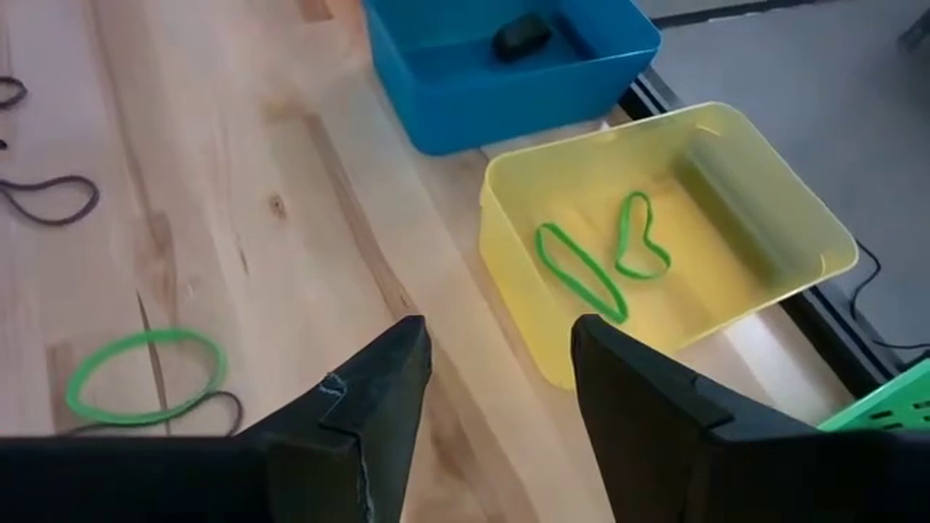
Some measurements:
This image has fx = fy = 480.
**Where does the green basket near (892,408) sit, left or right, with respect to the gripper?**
Pretty sure it's right.

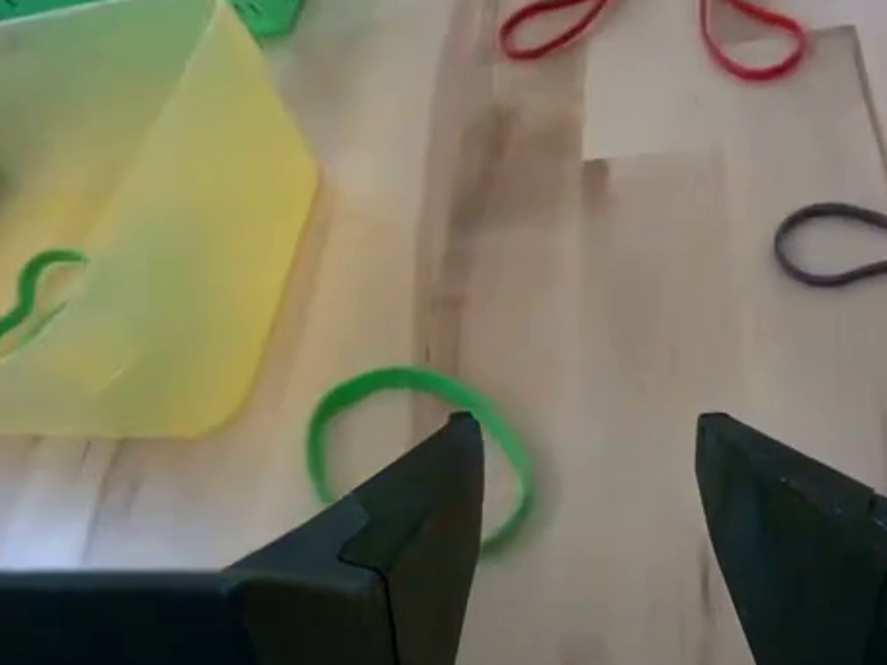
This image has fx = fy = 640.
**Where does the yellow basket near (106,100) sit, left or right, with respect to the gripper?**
Pretty sure it's left.

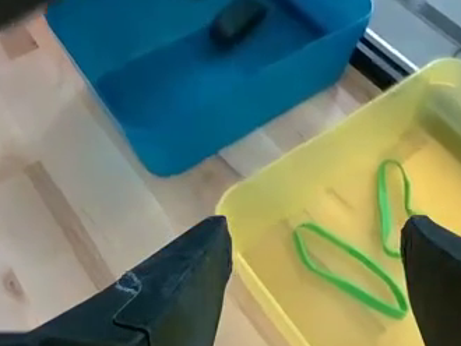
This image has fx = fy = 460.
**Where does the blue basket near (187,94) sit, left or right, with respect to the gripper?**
Pretty sure it's left.

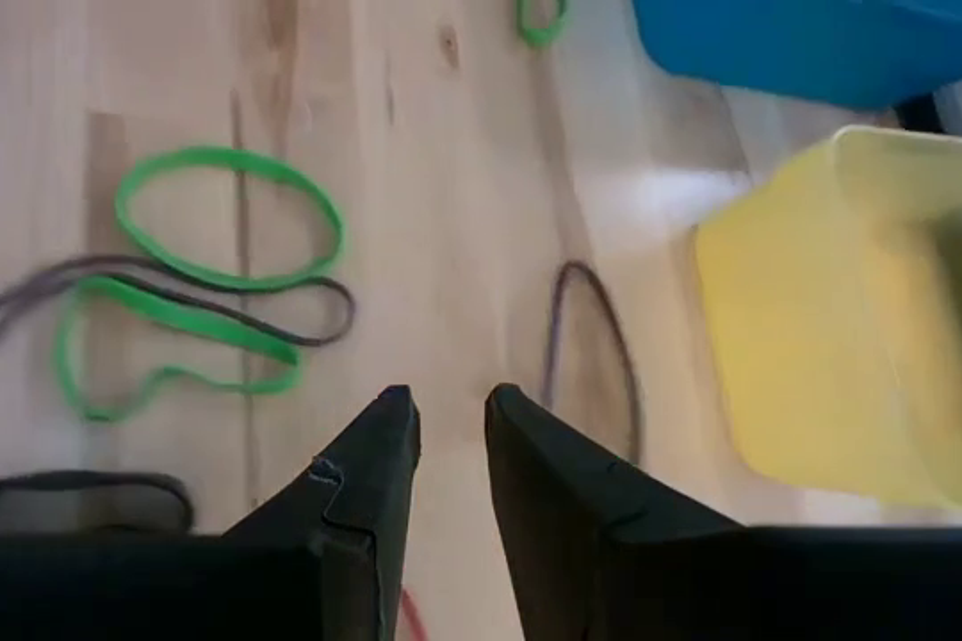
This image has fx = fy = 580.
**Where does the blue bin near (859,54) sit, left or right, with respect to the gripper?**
Pretty sure it's right.

